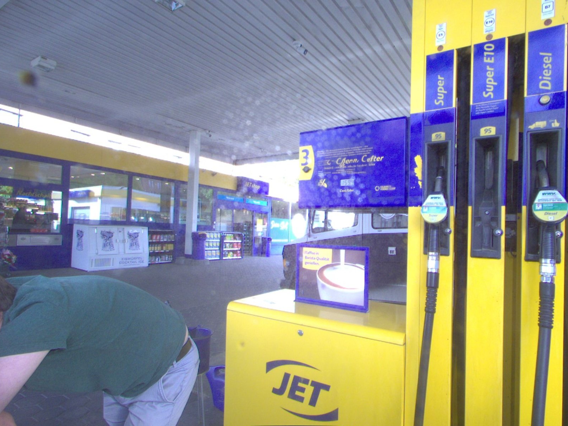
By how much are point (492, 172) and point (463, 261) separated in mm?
3871

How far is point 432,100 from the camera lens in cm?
115

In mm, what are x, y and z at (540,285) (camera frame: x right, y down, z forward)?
(3160, 844, 4091)

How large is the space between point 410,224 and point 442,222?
166 millimetres

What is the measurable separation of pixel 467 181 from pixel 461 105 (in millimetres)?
279

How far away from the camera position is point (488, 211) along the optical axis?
1137mm

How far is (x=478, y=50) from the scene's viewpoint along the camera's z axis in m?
1.09

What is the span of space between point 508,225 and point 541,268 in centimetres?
382

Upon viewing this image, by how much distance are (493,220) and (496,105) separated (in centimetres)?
48

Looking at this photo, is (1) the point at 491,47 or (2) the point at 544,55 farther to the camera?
(2) the point at 544,55

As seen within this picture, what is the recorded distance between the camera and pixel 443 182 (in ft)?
4.15

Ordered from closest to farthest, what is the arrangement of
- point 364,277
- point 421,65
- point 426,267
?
point 421,65 < point 426,267 < point 364,277

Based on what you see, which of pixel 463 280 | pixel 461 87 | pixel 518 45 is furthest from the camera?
pixel 463 280

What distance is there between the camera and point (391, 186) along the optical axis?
1.22 metres

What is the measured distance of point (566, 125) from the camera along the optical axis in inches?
44.4

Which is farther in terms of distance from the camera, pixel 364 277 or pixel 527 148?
pixel 364 277

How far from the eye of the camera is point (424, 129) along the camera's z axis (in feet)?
3.73

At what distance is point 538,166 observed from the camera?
126cm

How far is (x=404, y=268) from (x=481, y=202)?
4163 millimetres

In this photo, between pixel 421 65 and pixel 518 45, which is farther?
pixel 421 65

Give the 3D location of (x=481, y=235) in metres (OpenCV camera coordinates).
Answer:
(0.73, 0.08, 1.23)

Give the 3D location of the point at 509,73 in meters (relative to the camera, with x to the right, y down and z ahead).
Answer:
(0.82, -0.48, 1.22)

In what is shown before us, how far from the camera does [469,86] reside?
1305mm
